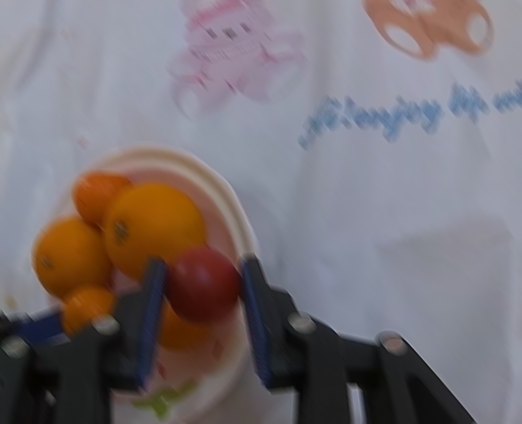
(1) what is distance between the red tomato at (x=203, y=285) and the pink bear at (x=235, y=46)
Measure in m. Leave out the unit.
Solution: 0.187
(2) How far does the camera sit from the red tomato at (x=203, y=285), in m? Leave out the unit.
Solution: 0.108
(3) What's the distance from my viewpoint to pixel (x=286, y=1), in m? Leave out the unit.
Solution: 0.205
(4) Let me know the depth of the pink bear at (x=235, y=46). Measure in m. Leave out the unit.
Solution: 0.213
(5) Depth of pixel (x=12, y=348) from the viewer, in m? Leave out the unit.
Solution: 0.055
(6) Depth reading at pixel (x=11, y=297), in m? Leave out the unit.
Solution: 0.215
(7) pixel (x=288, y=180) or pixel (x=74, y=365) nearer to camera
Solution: pixel (x=74, y=365)
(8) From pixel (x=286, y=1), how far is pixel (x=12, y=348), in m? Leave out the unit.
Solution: 0.269
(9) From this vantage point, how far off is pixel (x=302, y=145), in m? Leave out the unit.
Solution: 0.178
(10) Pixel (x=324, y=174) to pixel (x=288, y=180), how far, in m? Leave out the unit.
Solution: 0.023
